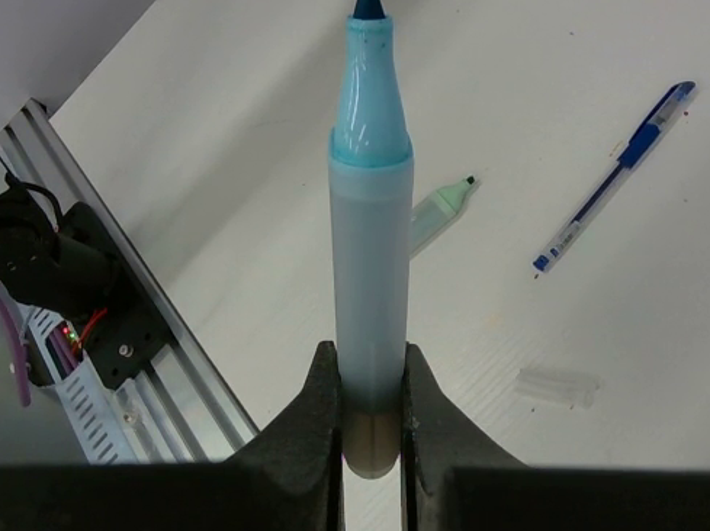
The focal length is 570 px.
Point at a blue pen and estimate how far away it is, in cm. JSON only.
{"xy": [662, 118], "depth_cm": 34.7}
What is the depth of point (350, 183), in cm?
8.9
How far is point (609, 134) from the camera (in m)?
0.365
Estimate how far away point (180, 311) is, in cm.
46.5
